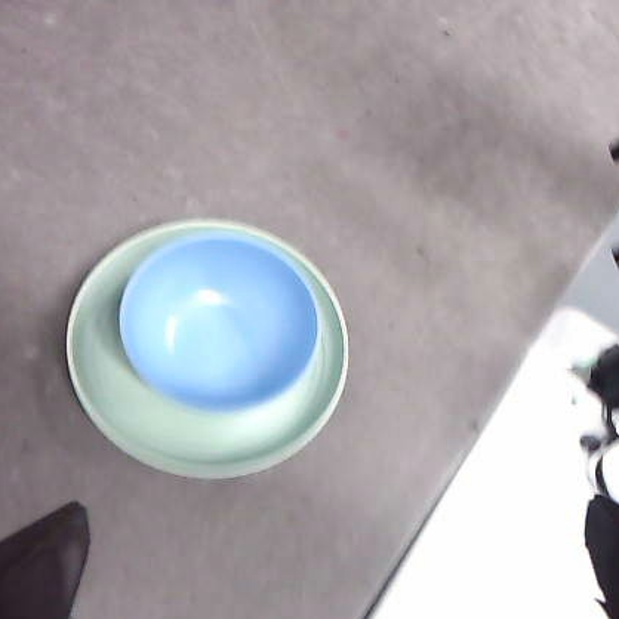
Q1. Which way, and how far, should the hand shift sideways to be centered on the bowl at pixel (218, 314), in cm? Return JSON. Positive means right.
A1. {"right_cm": -9.5}

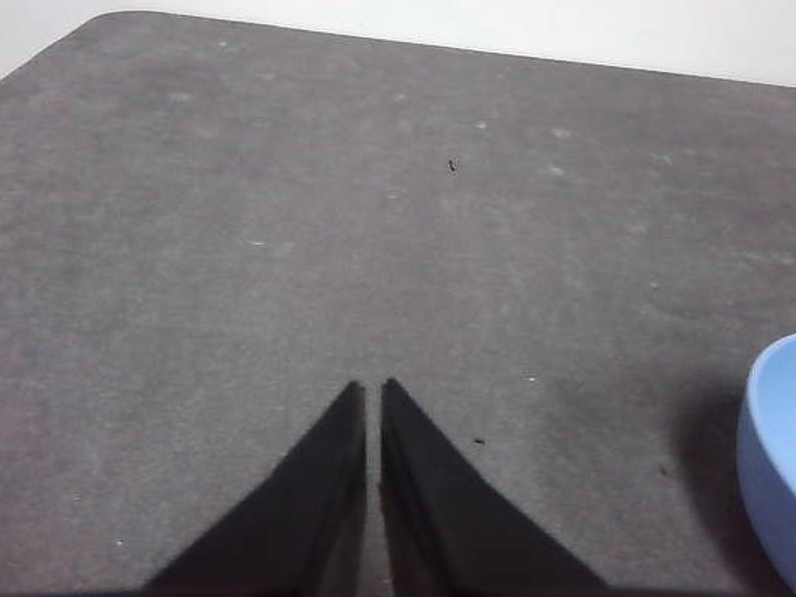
Q2. Which way, and how far, should the hand shift sideways to be centered on the bowl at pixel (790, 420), in cm? Return JSON. Use signs: + is right.
A2. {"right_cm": 15.7}

